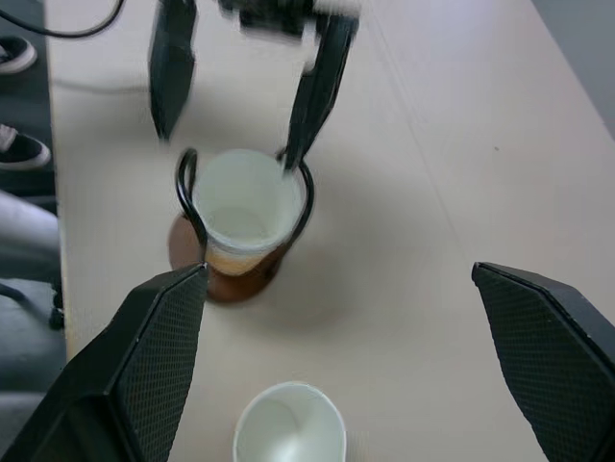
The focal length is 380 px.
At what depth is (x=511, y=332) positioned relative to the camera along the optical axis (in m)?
0.086

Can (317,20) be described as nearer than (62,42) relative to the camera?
Yes

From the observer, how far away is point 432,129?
19.78 inches

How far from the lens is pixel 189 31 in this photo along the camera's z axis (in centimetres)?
20.2

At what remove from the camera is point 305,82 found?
0.588ft

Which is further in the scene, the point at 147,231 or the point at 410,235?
the point at 410,235

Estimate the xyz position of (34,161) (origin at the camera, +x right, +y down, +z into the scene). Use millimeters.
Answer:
(-736, -191, 1028)

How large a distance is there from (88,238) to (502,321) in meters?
0.331

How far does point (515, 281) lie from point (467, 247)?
15.17 inches

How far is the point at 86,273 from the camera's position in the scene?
1.037 ft

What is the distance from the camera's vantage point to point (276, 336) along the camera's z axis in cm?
34.1

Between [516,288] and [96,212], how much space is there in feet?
1.123

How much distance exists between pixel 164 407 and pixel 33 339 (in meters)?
1.080

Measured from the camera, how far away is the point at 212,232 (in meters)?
0.243

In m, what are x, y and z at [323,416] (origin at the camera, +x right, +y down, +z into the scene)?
(0.014, 0.131, 0.267)

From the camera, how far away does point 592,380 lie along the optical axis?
0.062 m

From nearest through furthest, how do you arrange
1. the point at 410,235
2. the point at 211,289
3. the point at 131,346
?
the point at 131,346 < the point at 211,289 < the point at 410,235

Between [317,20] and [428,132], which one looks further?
[428,132]

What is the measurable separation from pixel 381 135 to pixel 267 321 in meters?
0.271

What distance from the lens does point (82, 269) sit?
0.316 metres

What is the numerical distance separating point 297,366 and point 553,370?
11.31 inches

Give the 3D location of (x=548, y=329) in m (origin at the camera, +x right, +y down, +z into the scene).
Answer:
(0.048, 0.019, 0.073)

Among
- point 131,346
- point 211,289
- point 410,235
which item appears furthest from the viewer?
point 410,235
